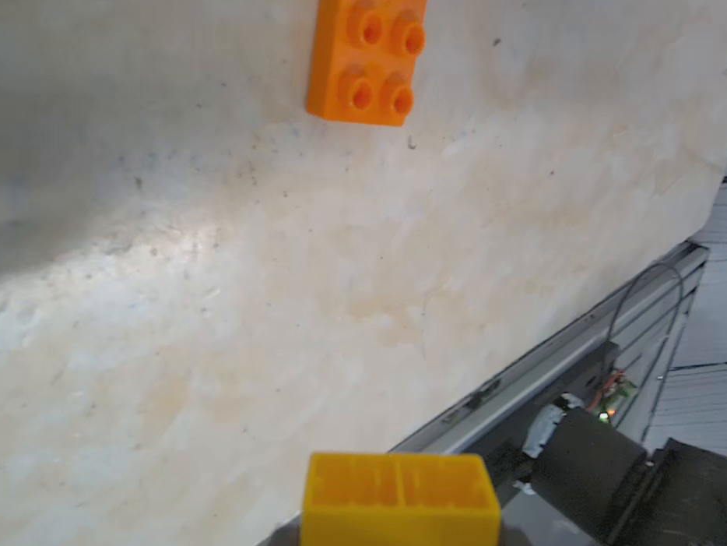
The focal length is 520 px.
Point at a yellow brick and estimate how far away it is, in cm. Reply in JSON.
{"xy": [398, 514], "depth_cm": 8.0}
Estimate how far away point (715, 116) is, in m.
0.411
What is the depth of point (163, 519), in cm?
16.5
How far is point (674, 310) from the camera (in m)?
0.482
